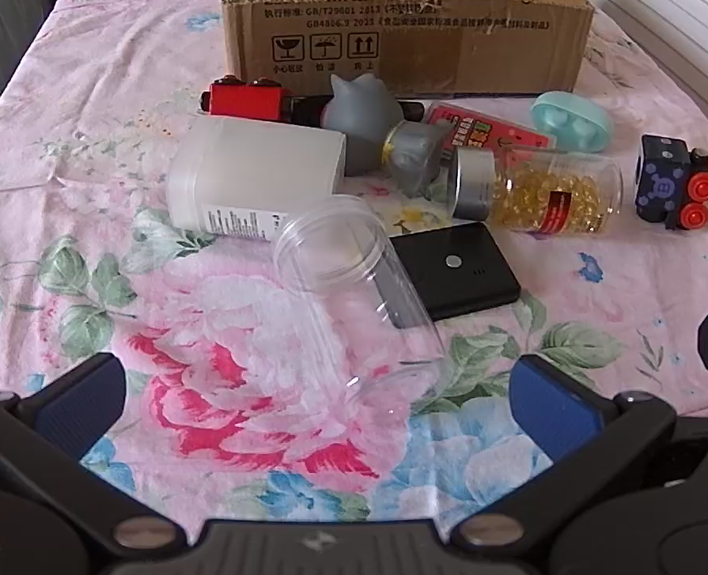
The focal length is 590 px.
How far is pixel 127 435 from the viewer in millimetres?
230

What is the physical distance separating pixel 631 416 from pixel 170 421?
196 millimetres

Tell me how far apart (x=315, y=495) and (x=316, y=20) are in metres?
0.27

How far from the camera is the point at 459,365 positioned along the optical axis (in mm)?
265

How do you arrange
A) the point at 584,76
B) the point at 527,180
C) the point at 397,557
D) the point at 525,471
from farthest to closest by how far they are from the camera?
the point at 584,76
the point at 527,180
the point at 525,471
the point at 397,557

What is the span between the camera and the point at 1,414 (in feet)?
0.27

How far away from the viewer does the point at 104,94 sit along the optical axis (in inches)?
15.07

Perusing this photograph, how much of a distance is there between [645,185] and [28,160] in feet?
1.25

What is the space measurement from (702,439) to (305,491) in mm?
166

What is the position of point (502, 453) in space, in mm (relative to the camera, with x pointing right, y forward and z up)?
(62, 236, -71)

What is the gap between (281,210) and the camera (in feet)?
0.92

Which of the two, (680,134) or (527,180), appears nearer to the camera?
(527,180)

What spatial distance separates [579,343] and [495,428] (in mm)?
66

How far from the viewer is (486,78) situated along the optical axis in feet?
1.26

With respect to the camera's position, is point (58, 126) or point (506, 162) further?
point (58, 126)

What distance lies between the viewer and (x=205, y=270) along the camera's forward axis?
0.29 metres

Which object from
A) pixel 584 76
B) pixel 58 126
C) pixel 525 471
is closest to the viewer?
pixel 525 471

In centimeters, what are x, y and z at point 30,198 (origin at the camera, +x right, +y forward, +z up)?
(-19.5, 31.4, 5.0)

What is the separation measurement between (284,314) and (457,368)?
0.277 ft

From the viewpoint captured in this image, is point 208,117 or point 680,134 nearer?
point 208,117

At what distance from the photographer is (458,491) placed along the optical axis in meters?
0.23

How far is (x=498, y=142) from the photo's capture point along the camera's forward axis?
0.35m

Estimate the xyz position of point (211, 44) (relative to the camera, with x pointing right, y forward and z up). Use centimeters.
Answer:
(-11.4, 43.5, 19.4)
